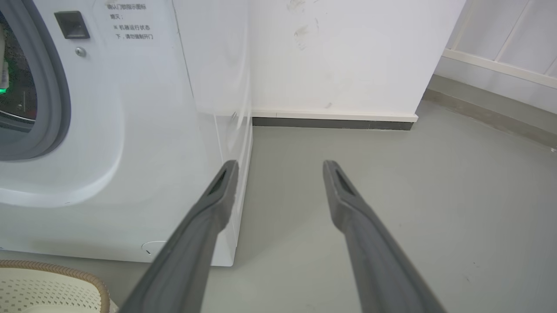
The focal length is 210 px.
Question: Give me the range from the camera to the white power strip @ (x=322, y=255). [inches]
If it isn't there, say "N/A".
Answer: N/A

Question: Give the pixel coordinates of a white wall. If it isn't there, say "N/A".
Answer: (x=339, y=57)

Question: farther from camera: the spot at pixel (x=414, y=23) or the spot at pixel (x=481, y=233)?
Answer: The spot at pixel (x=414, y=23) is the farther one.

